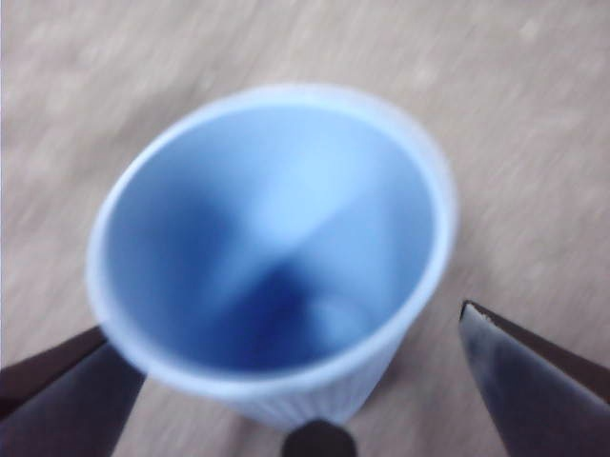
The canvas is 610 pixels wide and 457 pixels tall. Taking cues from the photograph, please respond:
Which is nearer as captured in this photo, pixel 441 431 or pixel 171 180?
pixel 171 180

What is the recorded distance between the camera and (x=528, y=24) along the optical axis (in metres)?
0.31

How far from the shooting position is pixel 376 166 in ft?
0.39

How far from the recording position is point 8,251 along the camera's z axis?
23.3 centimetres

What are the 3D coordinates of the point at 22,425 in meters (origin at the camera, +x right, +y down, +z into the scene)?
(-0.044, 0.030, 0.064)

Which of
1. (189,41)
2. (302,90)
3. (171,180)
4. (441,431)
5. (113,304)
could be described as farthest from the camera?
(189,41)

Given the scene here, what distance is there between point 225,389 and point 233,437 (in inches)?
4.19

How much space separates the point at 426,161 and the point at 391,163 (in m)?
0.01

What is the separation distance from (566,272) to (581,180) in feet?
0.19

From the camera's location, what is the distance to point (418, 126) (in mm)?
259

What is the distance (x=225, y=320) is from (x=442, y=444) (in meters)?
0.09

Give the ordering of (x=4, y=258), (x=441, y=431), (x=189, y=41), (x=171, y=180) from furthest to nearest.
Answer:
1. (x=189, y=41)
2. (x=4, y=258)
3. (x=441, y=431)
4. (x=171, y=180)

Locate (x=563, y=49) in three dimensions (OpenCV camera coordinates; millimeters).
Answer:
(167, -119, 287)

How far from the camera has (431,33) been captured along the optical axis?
31.1 centimetres

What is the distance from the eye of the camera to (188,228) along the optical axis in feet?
0.41

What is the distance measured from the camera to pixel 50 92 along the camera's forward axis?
0.31 meters

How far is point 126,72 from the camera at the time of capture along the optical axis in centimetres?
31.7

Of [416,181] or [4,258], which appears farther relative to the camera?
[4,258]

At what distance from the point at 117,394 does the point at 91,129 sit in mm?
239

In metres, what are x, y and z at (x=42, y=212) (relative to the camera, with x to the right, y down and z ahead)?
(-0.154, -0.008, 0.246)

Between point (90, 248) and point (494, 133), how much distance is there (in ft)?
0.77

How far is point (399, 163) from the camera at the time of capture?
4.28 inches
